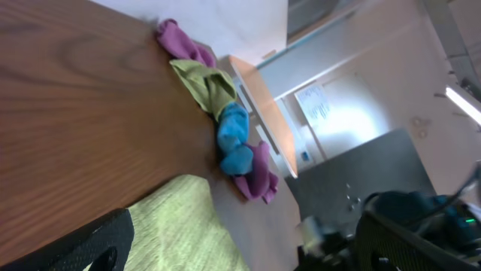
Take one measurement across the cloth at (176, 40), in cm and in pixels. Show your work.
Real size ≈ 11.9 cm
Opposite edges: (159, 25), (200, 62)
Apparent size = √((200 − 159)² + (62 − 25)²) = 55 px
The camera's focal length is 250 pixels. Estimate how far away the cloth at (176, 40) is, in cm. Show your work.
Depth = focal length × real size / apparent size = 250 × 11.9 / 55 = 54.1 cm
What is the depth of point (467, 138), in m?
3.193
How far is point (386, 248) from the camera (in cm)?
7.6
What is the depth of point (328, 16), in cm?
229.1
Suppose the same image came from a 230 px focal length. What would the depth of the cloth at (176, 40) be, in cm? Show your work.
Depth = focal length × real size / apparent size = 230 × 11.9 / 55 = 49.8 cm
